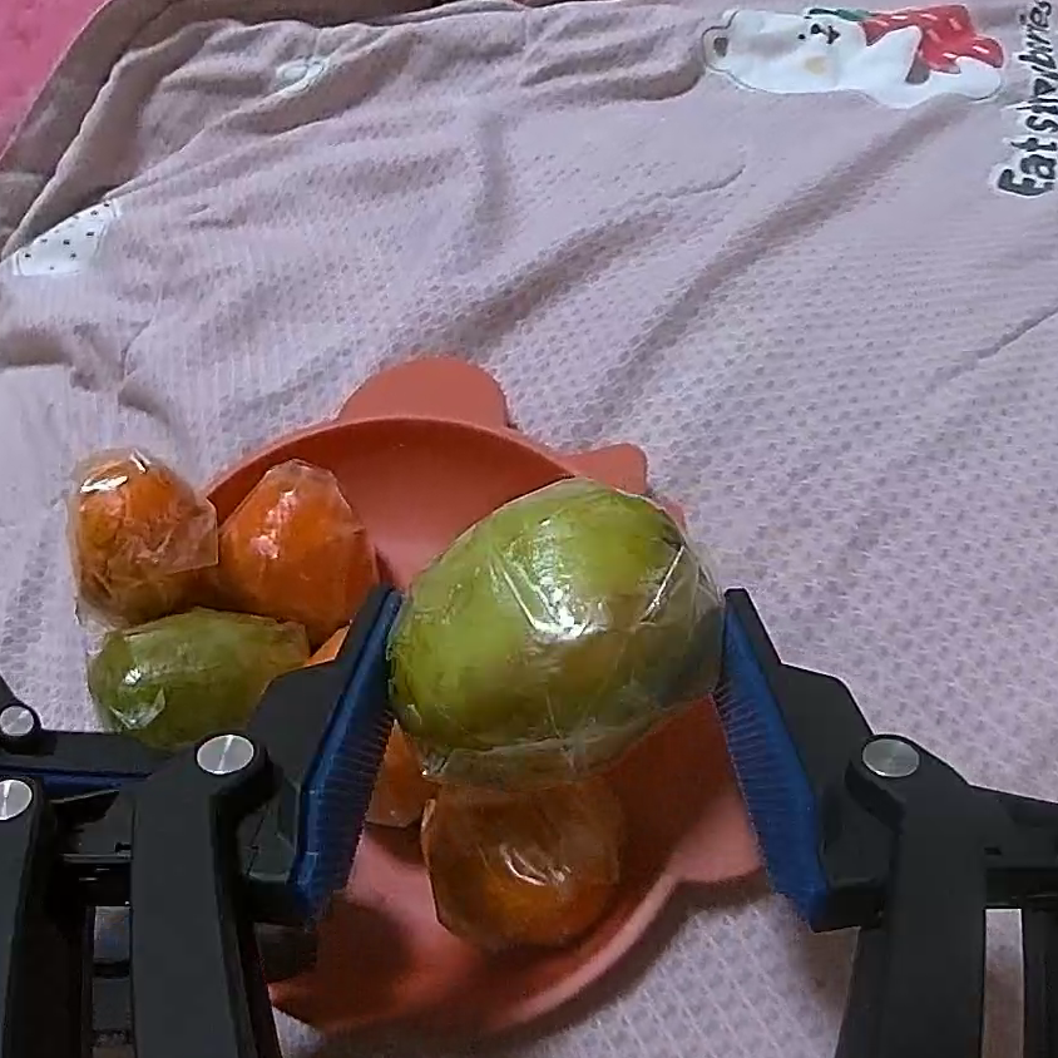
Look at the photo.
[request] Could you tell me whether the plastic-wrapped pale green fruit near (548,641) would fit into a gap 60mm wide? Reply YES or NO.
[reply] YES.
